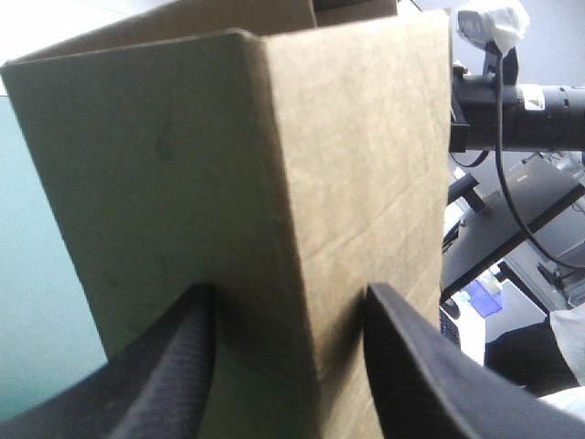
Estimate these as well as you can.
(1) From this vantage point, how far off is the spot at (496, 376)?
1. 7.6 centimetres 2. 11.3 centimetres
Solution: 1.
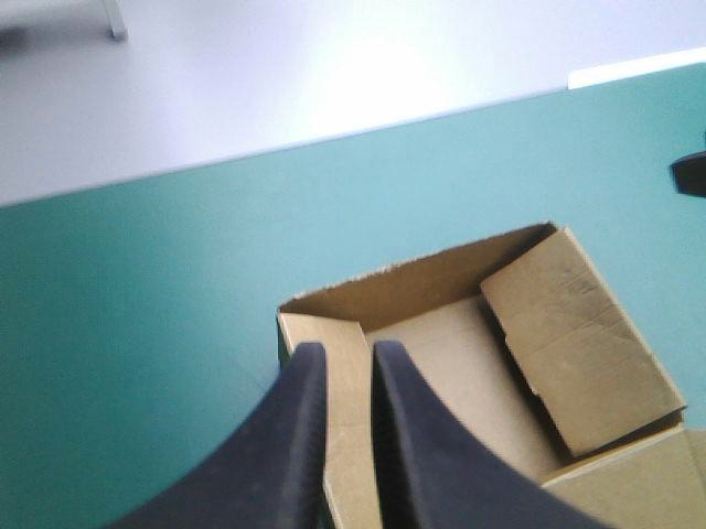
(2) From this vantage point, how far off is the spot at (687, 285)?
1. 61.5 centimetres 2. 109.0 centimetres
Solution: 1.
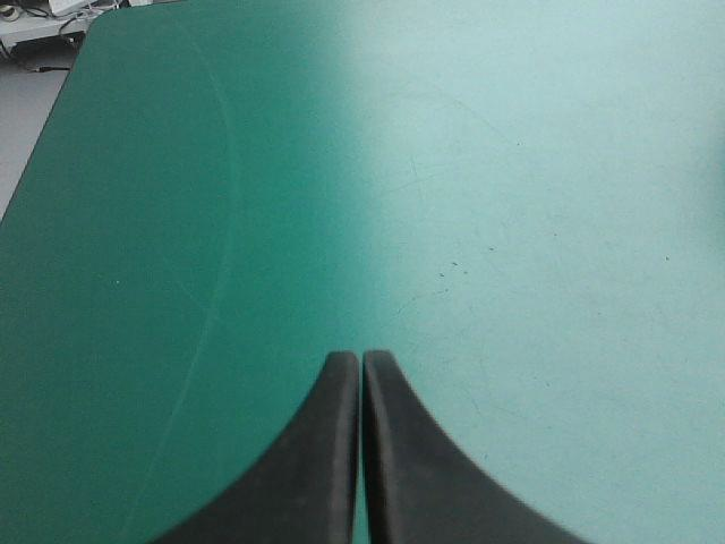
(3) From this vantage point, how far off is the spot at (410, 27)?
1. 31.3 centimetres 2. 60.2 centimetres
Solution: 2.
